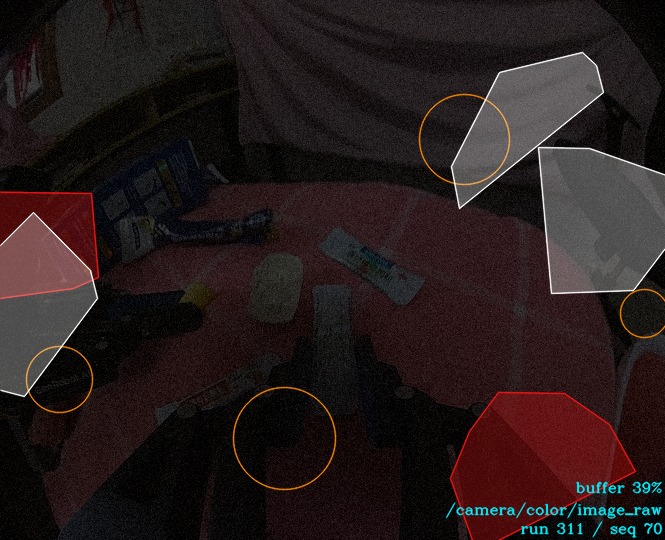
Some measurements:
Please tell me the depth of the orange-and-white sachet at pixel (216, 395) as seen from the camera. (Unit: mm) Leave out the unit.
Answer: 107
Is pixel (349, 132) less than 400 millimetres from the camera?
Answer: No.
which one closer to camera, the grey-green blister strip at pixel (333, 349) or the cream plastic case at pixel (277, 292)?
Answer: grey-green blister strip
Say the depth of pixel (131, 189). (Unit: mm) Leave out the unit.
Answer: 178
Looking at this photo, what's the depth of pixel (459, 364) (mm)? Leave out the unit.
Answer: 116
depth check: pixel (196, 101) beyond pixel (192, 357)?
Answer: Yes.
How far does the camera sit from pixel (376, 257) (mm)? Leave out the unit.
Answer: 173
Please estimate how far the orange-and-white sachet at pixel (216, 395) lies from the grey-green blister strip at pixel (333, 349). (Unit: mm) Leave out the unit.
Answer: 63
